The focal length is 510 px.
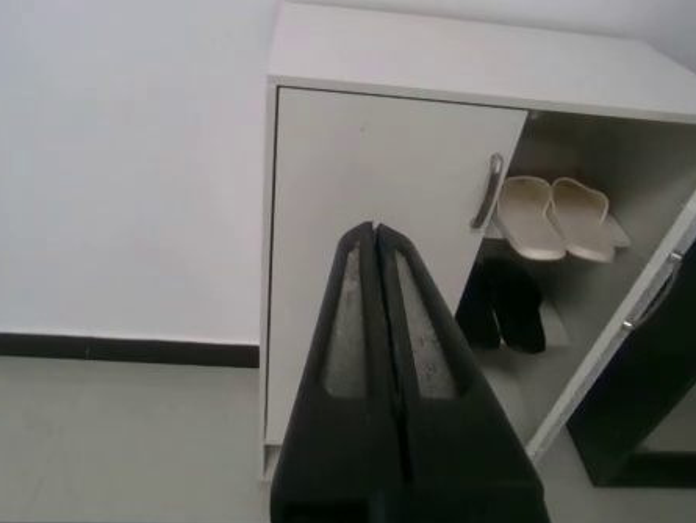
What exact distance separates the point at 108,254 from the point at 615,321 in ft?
2.63

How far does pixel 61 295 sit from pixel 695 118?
99.2 cm

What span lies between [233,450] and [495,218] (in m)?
0.64

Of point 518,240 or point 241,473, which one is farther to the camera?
point 241,473

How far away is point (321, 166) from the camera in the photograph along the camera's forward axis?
0.49 metres

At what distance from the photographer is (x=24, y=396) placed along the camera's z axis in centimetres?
96.6

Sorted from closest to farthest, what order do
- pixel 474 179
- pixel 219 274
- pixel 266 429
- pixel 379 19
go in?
pixel 474 179 → pixel 379 19 → pixel 266 429 → pixel 219 274

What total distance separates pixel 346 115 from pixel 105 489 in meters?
0.78

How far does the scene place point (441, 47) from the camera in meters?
0.55

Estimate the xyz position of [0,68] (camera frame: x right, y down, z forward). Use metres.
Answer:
(-0.471, -0.262, 0.675)

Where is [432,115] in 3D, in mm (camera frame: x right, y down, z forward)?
(77, -134, 469)

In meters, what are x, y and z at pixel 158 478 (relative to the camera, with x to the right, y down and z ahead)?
(-0.335, 0.383, 0.888)

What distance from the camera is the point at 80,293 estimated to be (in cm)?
93.5

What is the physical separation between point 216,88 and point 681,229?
60.9 centimetres

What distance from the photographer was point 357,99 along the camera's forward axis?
451mm

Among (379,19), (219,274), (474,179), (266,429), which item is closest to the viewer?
(474,179)

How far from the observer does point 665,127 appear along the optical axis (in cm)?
62.4

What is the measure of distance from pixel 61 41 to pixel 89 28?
0.04 m

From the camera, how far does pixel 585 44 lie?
652 millimetres

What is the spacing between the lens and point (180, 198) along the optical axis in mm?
818

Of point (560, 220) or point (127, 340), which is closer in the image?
point (560, 220)

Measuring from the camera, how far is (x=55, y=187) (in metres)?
0.79

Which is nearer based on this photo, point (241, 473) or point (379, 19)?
point (379, 19)
